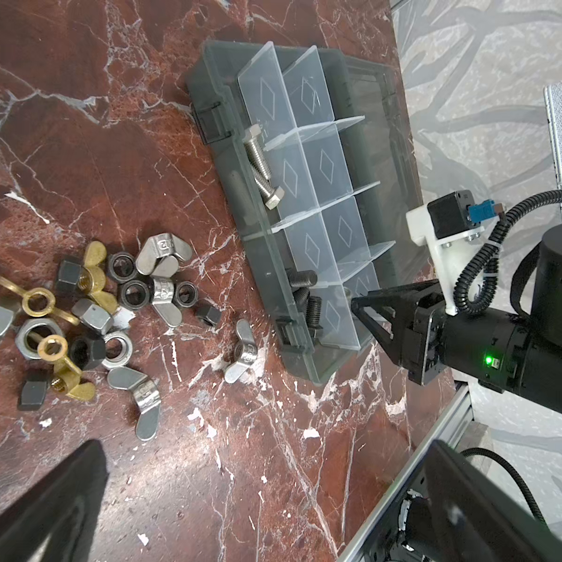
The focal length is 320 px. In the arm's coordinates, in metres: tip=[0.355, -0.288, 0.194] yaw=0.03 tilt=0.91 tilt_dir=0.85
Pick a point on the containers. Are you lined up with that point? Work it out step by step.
Containers: at (254, 263)
Where the gripper would land if lowered straight down: (108, 384)
Error right in the picture ≈ 0.122 m
Error up in the picture ≈ 0.095 m
Picture right, in the arm's axes = (cos(yaw), sin(yaw)) = (cos(0.03), sin(0.03)) = (1.000, 0.030)
Picture up, in the arm's axes = (-sin(yaw), cos(yaw)) = (-0.030, 1.000)
Move = error right × picture right + error up × picture up = 0.122 × (1.000, 0.030) + 0.095 × (-0.030, 1.000) = (0.119, 0.099) m
New position = tip + move = (0.355, -0.288) + (0.119, 0.099) = (0.474, -0.189) m
Distance to move = √(0.119² + 0.099²) = 0.155 m
Lined up (within 0.02 m)? 0.155 ≥ 0.02, so no
